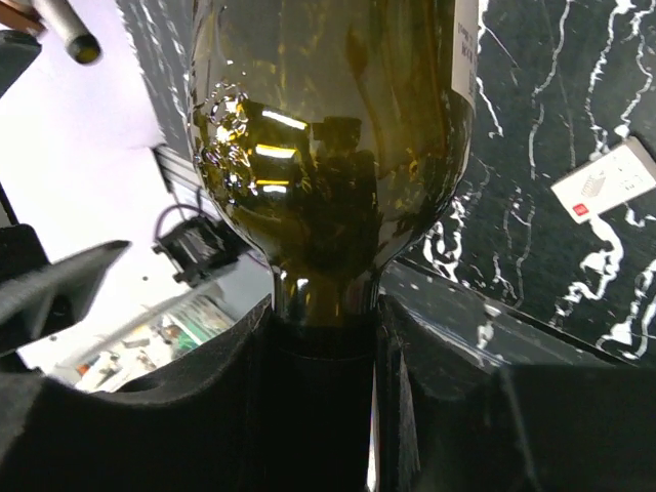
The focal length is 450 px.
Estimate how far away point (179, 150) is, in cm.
76.3
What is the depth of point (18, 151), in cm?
68.2
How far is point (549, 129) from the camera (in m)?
0.298
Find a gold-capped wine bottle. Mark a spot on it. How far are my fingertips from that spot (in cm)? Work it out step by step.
Where the fingertips would meet: at (328, 303), depth ≈ 14.9 cm
Gold-capped wine bottle: at (331, 81), depth ≈ 8.9 cm
Ahead = object depth - fingertip depth = 8.9 - 14.9 = -6.0 cm
Right of the fingertips ≈ 0.4 cm
Down from the fingertips ≈ -5.1 cm
Straight-line distance = sqrt(ahead^2 + right^2 + down^2) = sqrt((-6.0)^2 + 0.4^2 + (-5.1)^2) = 7.9 cm
